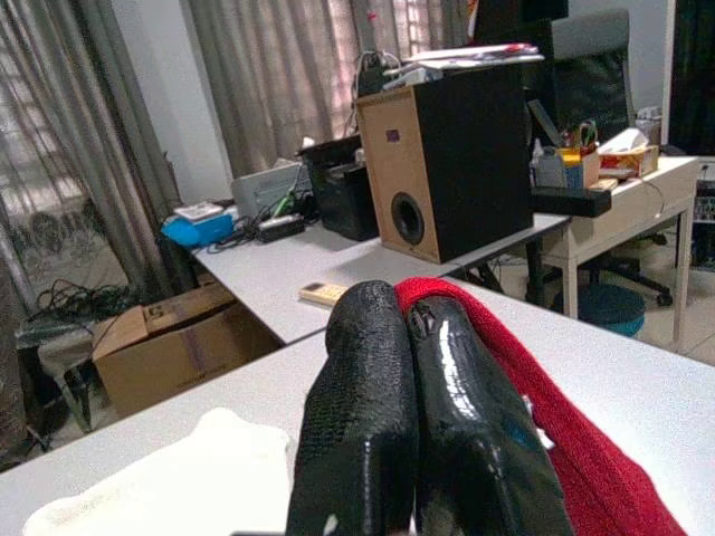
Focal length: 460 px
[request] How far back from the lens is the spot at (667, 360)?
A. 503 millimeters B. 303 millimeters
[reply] A
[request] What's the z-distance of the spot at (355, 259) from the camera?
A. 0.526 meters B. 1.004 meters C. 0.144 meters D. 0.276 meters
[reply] B
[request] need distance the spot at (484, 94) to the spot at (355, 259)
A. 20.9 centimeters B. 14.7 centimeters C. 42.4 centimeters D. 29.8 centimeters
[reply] C
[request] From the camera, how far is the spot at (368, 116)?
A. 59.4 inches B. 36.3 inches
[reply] B
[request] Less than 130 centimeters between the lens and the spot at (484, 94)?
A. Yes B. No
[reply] A
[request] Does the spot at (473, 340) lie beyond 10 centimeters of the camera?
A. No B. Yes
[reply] A
